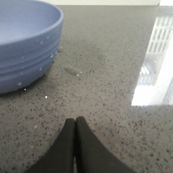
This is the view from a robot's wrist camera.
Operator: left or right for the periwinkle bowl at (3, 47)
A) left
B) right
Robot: A) left
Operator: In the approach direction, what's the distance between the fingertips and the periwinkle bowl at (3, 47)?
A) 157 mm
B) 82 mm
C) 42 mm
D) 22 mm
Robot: D) 22 mm
